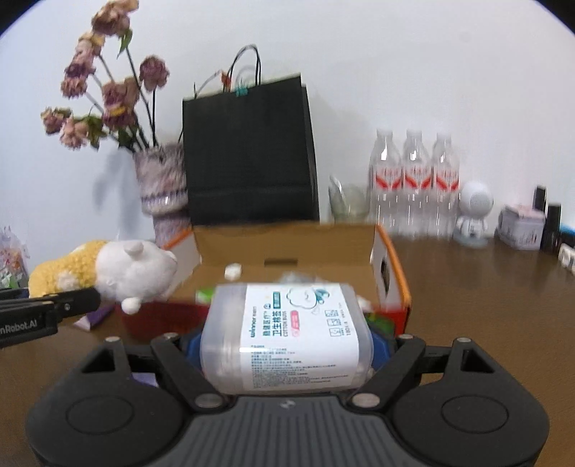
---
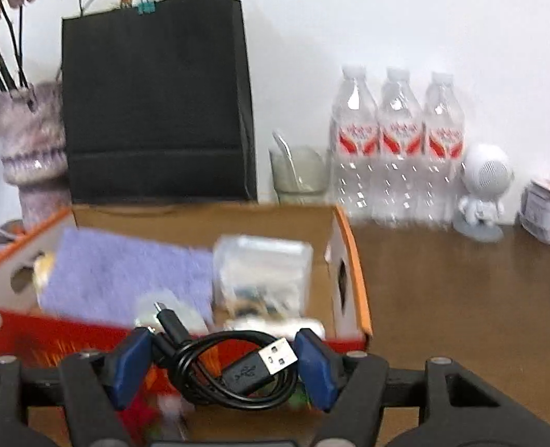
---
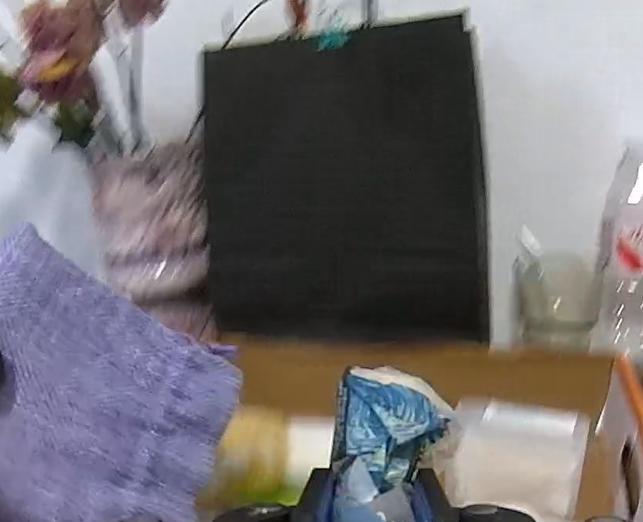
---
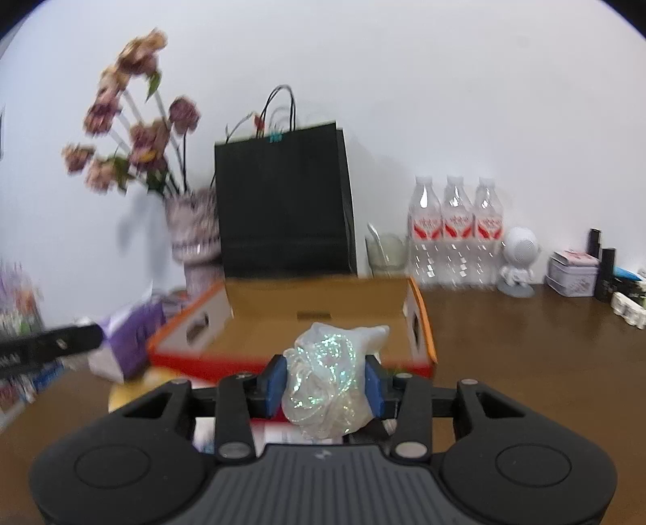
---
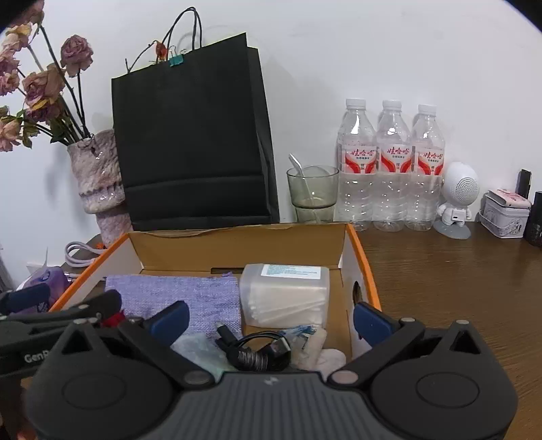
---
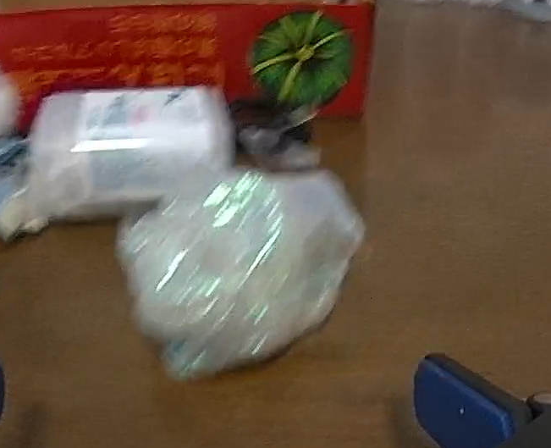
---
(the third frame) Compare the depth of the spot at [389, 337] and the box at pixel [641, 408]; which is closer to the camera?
box at pixel [641, 408]
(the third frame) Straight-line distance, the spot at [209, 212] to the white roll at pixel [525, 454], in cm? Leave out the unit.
34.9
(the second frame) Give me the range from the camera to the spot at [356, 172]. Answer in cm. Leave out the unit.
51.0
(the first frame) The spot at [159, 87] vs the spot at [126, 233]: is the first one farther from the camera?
No.
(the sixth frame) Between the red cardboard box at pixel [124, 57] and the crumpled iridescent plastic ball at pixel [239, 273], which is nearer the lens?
crumpled iridescent plastic ball
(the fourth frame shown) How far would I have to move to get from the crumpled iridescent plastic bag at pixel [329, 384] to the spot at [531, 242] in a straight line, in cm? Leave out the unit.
53.7
